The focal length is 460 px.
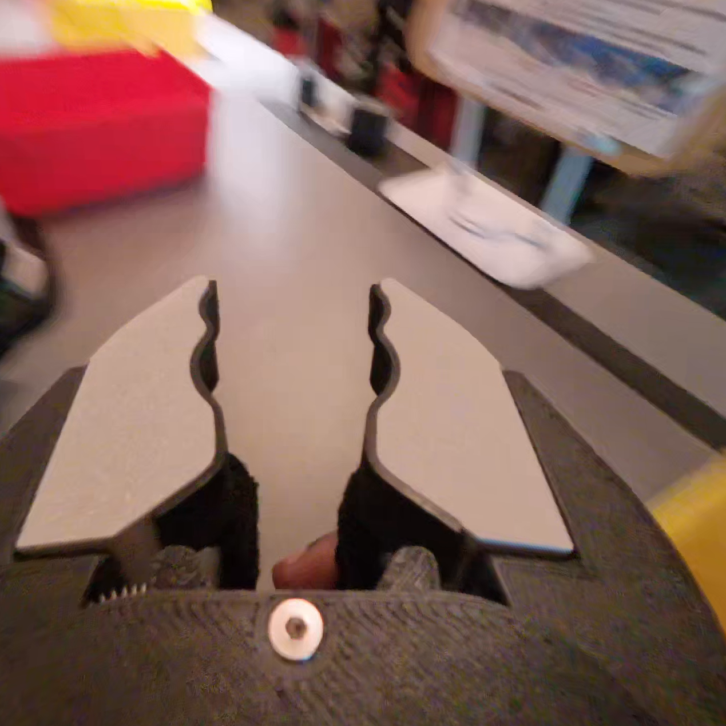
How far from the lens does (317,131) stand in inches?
28.14

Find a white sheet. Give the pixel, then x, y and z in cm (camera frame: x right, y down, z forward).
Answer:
(490, 232), at (15.2, -16.8, 59.5)

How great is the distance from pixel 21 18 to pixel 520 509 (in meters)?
1.354

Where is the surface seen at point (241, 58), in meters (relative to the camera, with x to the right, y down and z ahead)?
(-0.263, -0.651, 0.889)

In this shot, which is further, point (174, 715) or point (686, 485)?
point (686, 485)

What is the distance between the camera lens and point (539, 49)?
0.453 metres

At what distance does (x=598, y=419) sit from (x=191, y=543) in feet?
1.423

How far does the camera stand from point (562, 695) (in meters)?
0.053

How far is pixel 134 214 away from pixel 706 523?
1.874 feet

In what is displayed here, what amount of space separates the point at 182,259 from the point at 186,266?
0.014 m

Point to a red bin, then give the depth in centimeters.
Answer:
(97,125), 43.3 centimeters

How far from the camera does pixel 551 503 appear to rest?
0.075 m

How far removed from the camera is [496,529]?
0.232 feet

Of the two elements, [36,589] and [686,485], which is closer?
[36,589]

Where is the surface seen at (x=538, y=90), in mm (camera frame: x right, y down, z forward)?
(170, -275, 464)

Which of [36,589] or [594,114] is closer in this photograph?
[36,589]

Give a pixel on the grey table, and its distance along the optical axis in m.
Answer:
[281, 226], 0.534 m

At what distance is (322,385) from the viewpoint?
40.2cm

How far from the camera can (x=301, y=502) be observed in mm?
335

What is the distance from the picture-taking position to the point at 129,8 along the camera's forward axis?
2.416 feet
